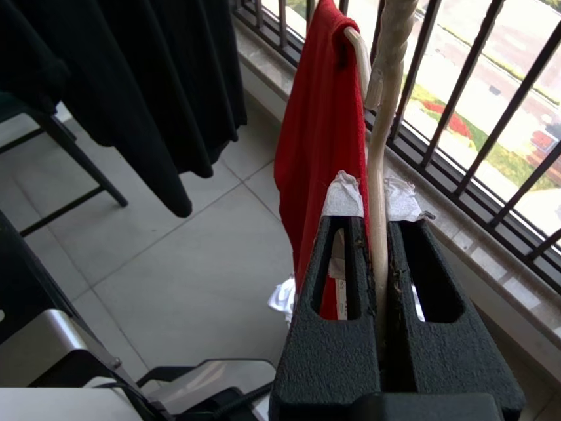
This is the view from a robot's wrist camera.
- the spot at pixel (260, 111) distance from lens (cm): 157.5
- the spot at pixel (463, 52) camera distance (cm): 90.0
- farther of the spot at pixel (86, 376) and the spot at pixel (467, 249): spot at pixel (467, 249)
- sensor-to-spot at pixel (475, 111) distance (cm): 96.7
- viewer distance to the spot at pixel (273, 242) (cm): 135.0
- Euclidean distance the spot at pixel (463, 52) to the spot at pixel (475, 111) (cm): 14.7
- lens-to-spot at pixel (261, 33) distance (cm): 147.3
